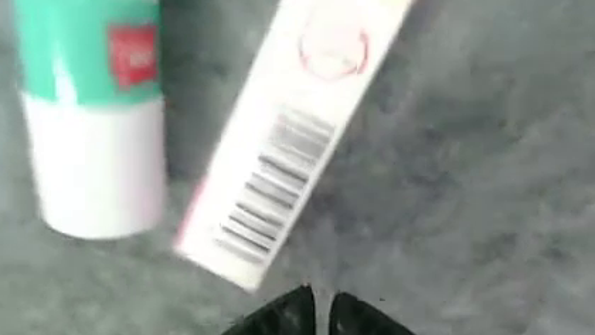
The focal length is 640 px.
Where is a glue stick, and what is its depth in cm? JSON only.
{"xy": [87, 53], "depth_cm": 9.4}
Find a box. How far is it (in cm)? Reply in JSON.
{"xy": [302, 95], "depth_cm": 10.0}
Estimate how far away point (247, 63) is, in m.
0.110
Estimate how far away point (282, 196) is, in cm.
10.6
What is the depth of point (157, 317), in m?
0.133
